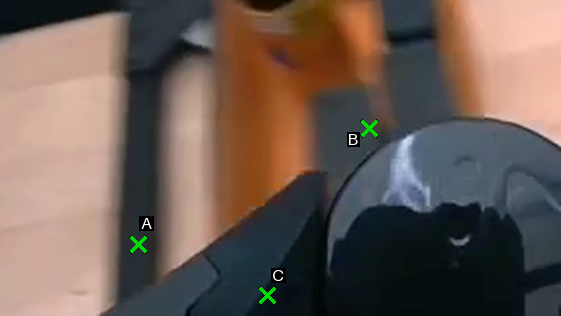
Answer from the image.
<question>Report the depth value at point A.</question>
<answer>0.352 metres.</answer>
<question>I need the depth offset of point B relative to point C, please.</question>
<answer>0.216 metres.</answer>
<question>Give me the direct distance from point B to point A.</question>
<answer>0.141 metres.</answer>
